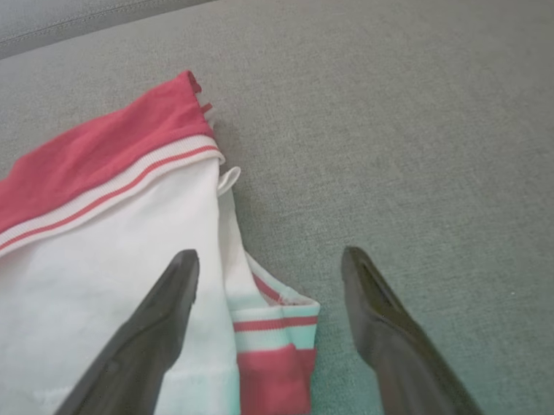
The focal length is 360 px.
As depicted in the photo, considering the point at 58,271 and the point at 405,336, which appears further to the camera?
the point at 58,271

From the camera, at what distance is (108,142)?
0.617ft

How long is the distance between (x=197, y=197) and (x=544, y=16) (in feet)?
1.007

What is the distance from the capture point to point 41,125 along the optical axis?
24.7cm

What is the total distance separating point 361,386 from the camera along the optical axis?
135 mm

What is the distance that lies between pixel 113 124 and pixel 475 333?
0.197m

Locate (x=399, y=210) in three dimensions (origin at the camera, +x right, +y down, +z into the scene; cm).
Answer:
(6.0, 0.1, 17.9)

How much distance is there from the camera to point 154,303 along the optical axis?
84mm

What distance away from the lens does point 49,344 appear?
0.135 meters

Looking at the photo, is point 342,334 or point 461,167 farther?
point 461,167

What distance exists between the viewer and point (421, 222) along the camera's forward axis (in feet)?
0.569

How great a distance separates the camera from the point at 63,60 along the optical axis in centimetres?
31.8

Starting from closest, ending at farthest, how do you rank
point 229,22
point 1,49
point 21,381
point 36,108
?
point 21,381, point 36,108, point 229,22, point 1,49

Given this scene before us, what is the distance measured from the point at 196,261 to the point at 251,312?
47mm

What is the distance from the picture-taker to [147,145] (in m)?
0.184

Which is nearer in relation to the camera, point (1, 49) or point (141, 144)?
point (141, 144)

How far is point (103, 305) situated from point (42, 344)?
0.090 feet

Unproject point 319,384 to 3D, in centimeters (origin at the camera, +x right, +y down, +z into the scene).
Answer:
(1.7, 6.9, 13.7)

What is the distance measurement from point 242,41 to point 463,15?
174mm

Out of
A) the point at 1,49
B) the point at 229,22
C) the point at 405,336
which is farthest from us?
the point at 1,49

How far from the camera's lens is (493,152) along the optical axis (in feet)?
0.641

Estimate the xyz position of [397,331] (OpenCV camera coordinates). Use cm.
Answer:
(2.6, 2.7, 7.6)
